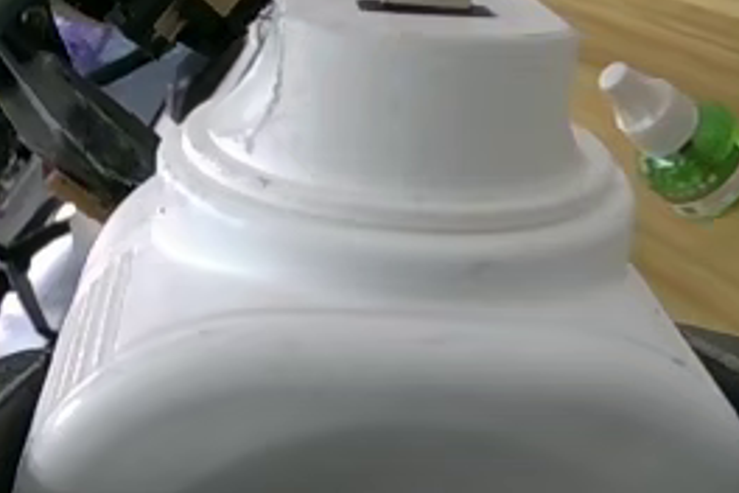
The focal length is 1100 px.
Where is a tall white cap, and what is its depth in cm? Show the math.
Location: (653, 110)
Endpoints: (607, 67), (684, 144)
Apparent size = sqrt((684 - 607)**2 + (144 - 67)**2) = 109 px
Real size ~ 4.3 cm
Distance = focal length * real size / apparent size = 1100 * 4.3 / 109 = 43.4 cm
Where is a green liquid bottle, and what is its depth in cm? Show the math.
Location: (698, 152)
Endpoints: (640, 167), (703, 104)
Apparent size = sqrt((703 - 640)**2 + (167 - 104)**2) = 89 px
Real size ~ 3.5 cm
Distance = focal length * real size / apparent size = 1100 * 3.5 / 89 = 43.3 cm
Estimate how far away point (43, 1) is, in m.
0.21
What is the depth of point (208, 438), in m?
0.07
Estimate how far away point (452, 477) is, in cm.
7.3
